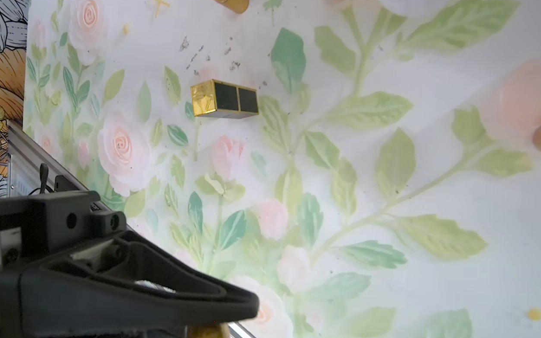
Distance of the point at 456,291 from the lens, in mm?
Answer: 248mm
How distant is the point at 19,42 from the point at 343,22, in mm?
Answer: 598mm
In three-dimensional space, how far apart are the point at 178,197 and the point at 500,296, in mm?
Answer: 298mm
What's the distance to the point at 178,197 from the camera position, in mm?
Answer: 348mm
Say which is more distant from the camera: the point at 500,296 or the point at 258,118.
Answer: The point at 258,118
